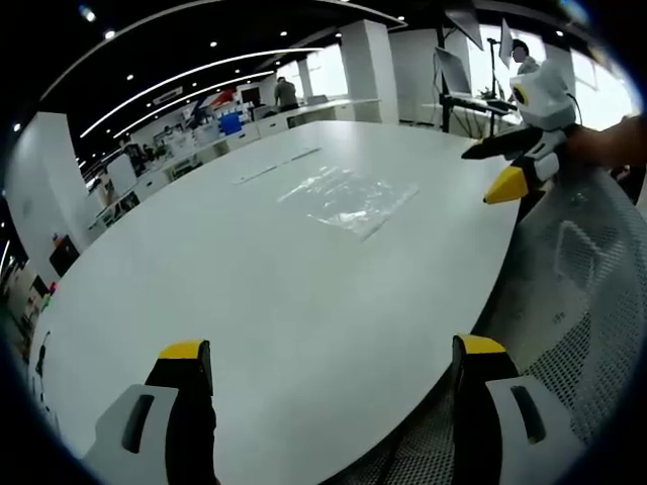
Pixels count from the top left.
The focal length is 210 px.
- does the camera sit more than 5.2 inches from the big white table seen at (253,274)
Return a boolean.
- true
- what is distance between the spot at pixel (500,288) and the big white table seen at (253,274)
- 11.7 inches
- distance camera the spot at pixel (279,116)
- 92.7 inches
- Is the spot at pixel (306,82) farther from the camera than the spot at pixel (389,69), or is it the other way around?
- the spot at pixel (306,82)
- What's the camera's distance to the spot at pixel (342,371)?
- 6.0 inches
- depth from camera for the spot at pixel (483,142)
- 7.7 inches
